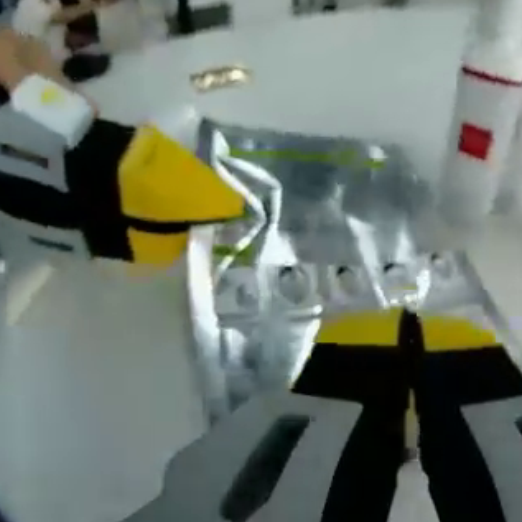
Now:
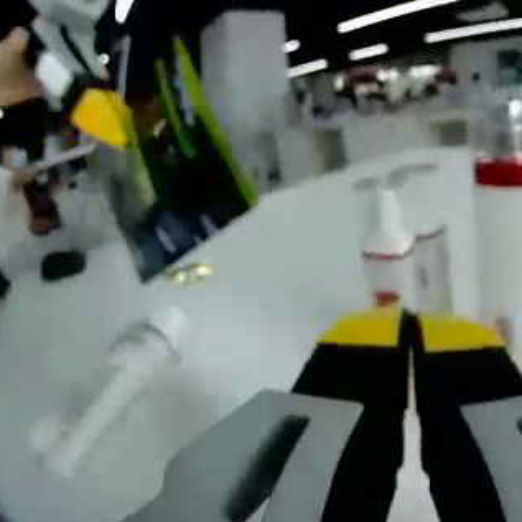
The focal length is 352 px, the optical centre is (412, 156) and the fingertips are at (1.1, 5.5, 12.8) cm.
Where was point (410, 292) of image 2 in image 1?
[506, 139]
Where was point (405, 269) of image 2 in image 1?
[510, 107]
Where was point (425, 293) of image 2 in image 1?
[515, 152]
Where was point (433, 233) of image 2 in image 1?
out of view
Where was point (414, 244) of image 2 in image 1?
out of view
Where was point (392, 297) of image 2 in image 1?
[485, 137]
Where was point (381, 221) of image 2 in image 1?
[499, 30]
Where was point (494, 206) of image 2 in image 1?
out of view
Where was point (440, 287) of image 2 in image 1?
out of view
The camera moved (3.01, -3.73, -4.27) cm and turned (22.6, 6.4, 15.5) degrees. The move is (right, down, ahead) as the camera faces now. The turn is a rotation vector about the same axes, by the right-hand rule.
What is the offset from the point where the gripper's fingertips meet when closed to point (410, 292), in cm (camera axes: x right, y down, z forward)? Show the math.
Match in image 1: (506, 139)
Lens distortion: small
Corrected for the turn = (506, 139) rotated by (-22.6, -6.4, -15.5) degrees = (479, 259)
Parallax in x = 479 - 410 = 69 px
Pixels from centre = 479 - 412 = 67 px
Depth = (focal length * move right - pixels from centre * move ahead) / parallax = (352 * 3.01 - 67 * (-4.27)) / 69 = (1059.52 - (-286.09)) / 69 = 1345.61 / 69 = 19.5 cm
Right of the camera: about -0.1 cm
Down from the camera: about 8.0 cm
Offset = (right, down, depth) - fingertips = (-0.1, 8.0, 19.5) - (1.1, 5.5, 12.8) = (-1.2, 2.5, 6.7) cm
Between the fingers? no
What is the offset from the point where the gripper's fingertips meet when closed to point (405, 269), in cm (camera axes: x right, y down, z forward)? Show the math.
Match in image 1: (510, 107)
Lens distortion: small
Corrected for the turn = (510, 107) rotated by (-22.6, -6.4, -15.5) degrees = (472, 227)
Parallax in x = 472 - 405 = 67 px
Pixels from centre = 472 - 412 = 60 px
Depth = (focal length * move right - pixels from centre * move ahead) / parallax = (352 * 3.01 - 60 * (-4.27)) / 67 = (1059.52 - (-256.2)) / 67 = 1315.72 / 67 = 19.6 cm
Right of the camera: about -0.4 cm
Down from the camera: about 6.5 cm
Offset = (right, down, depth) - fingertips = (-0.4, 6.5, 19.6) - (1.1, 5.5, 12.8) = (-1.5, 1.0, 6.8) cm
Between the fingers? no
